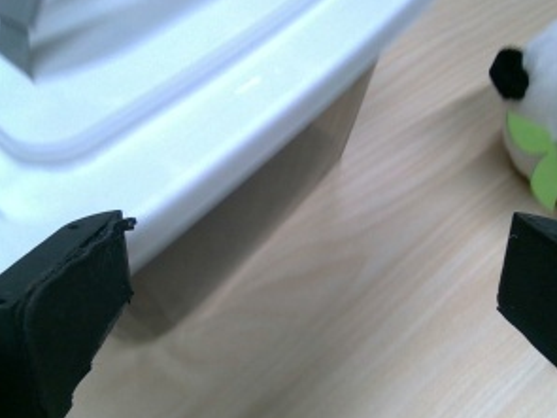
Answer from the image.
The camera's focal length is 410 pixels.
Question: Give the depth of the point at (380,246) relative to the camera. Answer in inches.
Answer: 10.1 in

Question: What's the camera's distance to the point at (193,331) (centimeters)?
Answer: 22.4 cm

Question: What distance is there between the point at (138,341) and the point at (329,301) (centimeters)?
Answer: 10.7 cm

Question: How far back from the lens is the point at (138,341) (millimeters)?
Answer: 220 mm

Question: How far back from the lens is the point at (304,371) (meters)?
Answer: 0.215 m

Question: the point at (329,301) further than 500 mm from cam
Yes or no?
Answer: No

